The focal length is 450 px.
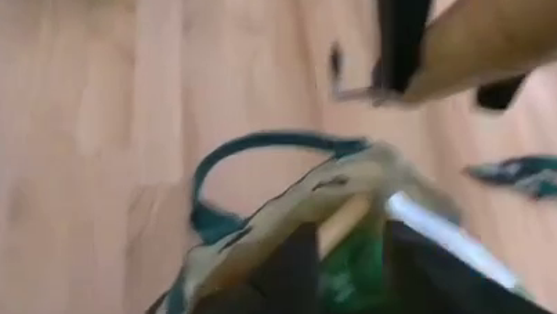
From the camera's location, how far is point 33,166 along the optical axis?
16.00 inches

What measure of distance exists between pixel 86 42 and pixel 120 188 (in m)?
0.169

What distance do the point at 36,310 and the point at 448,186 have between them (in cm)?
38.1

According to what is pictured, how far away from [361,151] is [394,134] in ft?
0.640

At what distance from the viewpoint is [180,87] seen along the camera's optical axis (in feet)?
1.513

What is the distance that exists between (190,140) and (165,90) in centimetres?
6.2

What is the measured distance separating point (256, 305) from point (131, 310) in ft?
1.089

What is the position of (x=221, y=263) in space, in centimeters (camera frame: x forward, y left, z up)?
(27.2, 3.3, -6.4)

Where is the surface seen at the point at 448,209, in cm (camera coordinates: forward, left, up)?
(28.0, -10.9, -3.4)

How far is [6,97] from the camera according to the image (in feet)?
1.421

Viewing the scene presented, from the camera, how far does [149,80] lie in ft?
1.509

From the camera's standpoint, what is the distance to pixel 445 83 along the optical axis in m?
0.093

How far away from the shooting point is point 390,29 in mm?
92

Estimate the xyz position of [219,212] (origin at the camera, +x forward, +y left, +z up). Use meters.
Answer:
(0.255, 0.033, -0.031)

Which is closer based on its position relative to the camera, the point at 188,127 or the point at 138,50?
the point at 188,127

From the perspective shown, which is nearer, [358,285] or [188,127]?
[358,285]

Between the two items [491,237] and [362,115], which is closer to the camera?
[491,237]

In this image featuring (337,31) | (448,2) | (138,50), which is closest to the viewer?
(138,50)

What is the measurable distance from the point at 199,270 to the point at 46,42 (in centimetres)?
34.1

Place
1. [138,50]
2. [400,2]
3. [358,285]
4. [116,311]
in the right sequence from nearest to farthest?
[400,2] < [358,285] < [116,311] < [138,50]

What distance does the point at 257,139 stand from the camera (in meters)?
0.327

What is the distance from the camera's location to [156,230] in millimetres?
393

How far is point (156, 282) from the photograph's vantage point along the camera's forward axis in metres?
0.373
